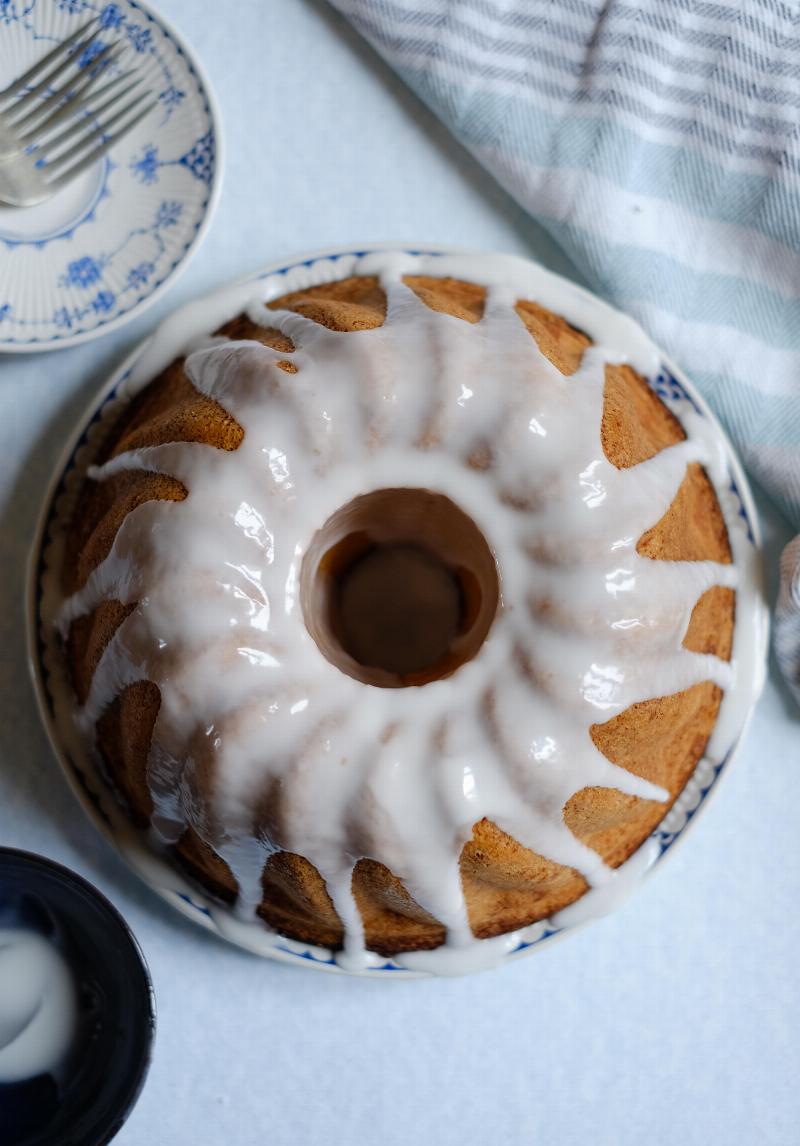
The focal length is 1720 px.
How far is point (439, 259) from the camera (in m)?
0.65
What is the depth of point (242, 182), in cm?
70.4
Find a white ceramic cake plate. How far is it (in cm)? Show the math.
Location: (62, 691)
Endpoints: (28, 611), (767, 622)
Size in the image = √((767 − 28)² + (622 − 611)²) = 739 px
Actual size ≈ 27.8 cm
Distance from the camera = focal length × actual size ÷ size in the image = 1720 × 27.8 ÷ 739 = 64.7 cm
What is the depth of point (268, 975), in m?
0.68
